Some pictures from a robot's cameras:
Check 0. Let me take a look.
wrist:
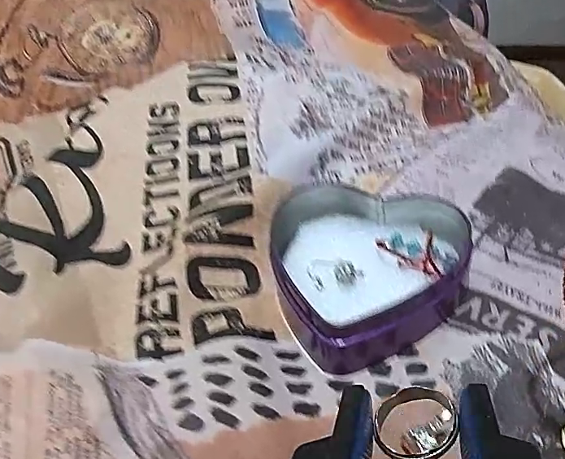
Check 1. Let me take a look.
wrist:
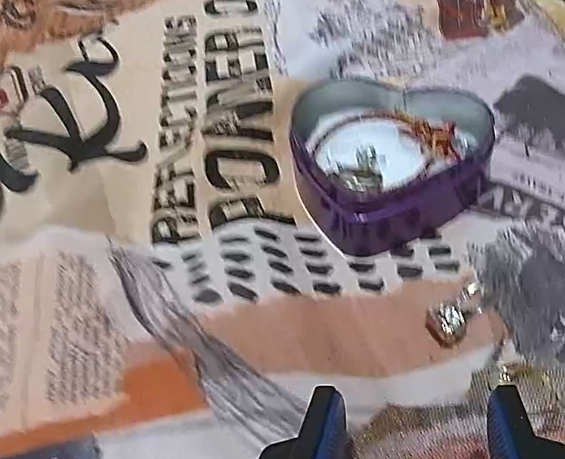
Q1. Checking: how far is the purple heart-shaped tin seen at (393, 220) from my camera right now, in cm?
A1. 20.6 centimetres

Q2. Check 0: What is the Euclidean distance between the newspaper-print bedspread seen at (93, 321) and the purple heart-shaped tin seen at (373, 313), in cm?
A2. 13.5 centimetres

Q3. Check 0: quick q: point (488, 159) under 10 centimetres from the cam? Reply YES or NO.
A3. NO

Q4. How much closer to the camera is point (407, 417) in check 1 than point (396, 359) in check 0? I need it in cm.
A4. 6.1 centimetres

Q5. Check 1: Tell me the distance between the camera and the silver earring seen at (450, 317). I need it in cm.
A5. 18.1 centimetres

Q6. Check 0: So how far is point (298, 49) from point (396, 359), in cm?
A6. 47.1 centimetres

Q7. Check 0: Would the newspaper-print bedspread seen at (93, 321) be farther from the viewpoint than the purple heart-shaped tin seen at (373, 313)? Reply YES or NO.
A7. YES

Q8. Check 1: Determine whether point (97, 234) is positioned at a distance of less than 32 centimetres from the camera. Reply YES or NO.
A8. YES

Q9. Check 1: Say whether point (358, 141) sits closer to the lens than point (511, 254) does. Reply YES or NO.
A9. NO

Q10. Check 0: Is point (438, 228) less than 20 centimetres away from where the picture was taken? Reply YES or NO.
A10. NO

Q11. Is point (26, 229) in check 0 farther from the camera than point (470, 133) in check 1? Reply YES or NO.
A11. YES

